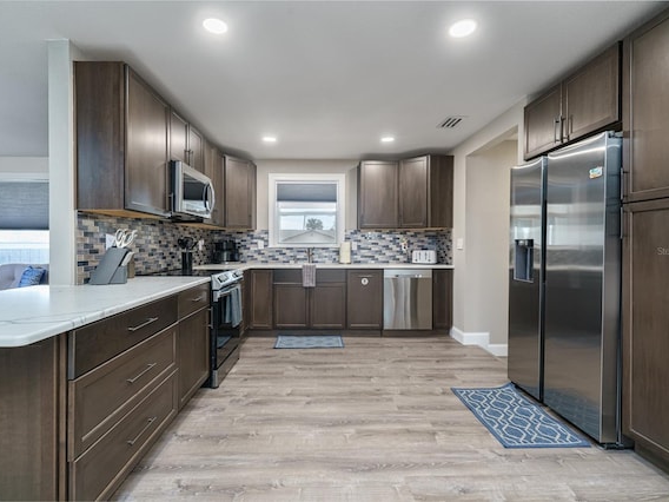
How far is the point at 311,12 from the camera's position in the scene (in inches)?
67.9

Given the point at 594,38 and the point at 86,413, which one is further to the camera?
the point at 594,38

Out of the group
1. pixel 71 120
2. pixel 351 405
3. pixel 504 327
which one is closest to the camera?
pixel 71 120

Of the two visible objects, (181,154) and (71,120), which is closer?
(71,120)

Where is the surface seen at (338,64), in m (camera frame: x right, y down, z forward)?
(0.02, -1.22, 2.23)

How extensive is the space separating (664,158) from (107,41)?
9.98 ft

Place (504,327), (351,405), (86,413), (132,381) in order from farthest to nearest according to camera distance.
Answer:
(504,327)
(351,405)
(132,381)
(86,413)

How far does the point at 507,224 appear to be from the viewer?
3.97 meters

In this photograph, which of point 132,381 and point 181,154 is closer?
point 132,381

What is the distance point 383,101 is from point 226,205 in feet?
7.54

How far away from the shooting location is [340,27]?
185cm

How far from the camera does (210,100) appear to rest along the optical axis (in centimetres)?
279

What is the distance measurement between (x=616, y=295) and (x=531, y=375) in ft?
2.89

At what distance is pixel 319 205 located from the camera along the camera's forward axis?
4.85m

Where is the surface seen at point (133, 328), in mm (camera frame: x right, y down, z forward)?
(-937, 359, 1554)

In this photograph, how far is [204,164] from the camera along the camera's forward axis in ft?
11.5

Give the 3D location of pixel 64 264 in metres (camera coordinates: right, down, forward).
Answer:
(-1.62, 0.08, 1.98)

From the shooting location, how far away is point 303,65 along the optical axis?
2.24m

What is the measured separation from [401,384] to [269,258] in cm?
269

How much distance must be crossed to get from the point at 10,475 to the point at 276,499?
982mm

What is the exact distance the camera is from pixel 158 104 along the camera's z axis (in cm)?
247

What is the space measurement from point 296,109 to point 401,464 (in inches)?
107

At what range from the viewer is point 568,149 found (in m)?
2.19
